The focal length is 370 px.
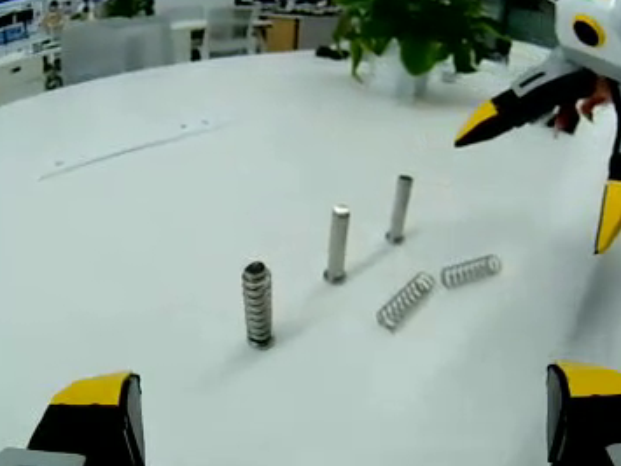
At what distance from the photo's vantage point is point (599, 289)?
25.7 centimetres

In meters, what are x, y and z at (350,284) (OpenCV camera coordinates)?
(0.029, 0.038, 0.268)

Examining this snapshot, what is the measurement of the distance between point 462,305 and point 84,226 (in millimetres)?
334

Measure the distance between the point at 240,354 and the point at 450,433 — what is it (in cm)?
12.9

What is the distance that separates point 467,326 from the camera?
23.4 centimetres

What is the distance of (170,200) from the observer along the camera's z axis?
1.154ft

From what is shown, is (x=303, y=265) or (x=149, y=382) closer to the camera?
(x=149, y=382)

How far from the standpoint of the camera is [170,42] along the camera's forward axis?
1.22 metres

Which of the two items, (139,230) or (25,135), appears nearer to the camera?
(139,230)

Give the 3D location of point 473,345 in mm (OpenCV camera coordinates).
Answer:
(105, 76, 219)

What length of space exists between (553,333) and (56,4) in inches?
287.53

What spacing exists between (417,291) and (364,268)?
45 mm

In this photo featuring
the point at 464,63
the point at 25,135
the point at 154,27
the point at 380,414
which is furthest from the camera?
the point at 154,27

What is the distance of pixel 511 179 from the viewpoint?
0.43 m

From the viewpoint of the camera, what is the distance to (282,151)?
0.46 metres

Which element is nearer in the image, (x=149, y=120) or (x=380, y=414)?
(x=380, y=414)

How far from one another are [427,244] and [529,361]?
5.47 inches

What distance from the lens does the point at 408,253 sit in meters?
0.30

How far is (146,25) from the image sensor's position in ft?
3.73

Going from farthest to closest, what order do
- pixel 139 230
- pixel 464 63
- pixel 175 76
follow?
pixel 175 76, pixel 464 63, pixel 139 230

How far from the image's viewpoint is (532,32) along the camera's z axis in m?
4.57

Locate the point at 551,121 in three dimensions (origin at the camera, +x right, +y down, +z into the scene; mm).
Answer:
(558, -250, 698)

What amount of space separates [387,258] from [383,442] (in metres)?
0.16
